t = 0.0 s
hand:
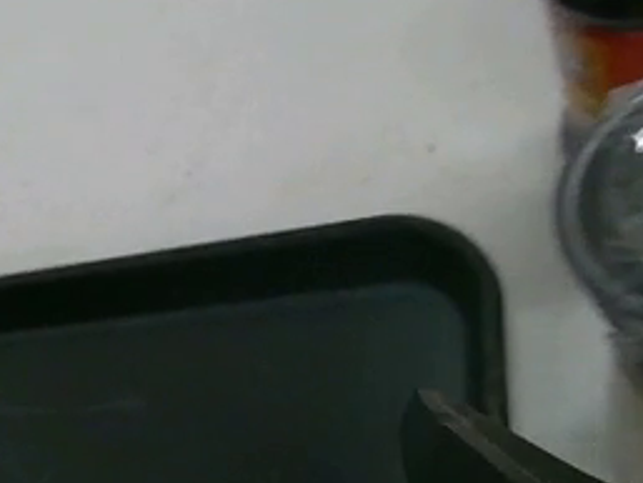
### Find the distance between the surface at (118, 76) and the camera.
about 47.0 cm

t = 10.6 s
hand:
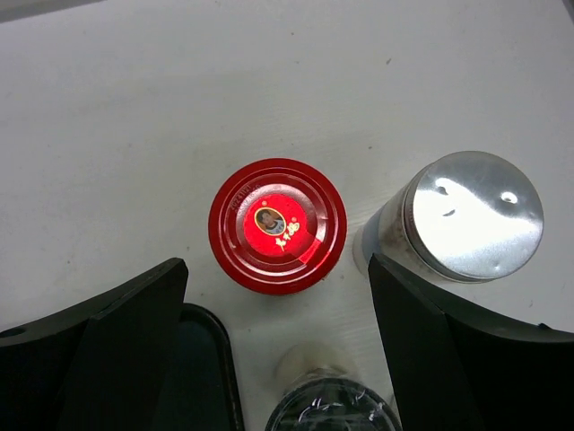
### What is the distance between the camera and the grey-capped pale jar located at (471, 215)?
about 15.0 cm

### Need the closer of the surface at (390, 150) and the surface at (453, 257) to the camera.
the surface at (453, 257)

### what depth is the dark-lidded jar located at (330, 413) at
about 15.1 cm

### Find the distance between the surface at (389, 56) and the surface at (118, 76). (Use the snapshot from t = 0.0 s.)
about 13.4 cm

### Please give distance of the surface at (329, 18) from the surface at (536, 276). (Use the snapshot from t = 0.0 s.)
about 16.2 cm

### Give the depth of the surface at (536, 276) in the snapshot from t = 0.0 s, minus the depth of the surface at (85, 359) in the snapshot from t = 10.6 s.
26.8 cm

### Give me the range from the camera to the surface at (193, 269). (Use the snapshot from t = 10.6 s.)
about 29.7 cm

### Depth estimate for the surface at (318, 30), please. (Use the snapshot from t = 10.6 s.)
about 34.4 cm

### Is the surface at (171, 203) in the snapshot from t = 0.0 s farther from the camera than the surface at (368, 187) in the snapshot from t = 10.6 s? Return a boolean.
true

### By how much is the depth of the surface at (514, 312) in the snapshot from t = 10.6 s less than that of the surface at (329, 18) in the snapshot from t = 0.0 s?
15.6 cm

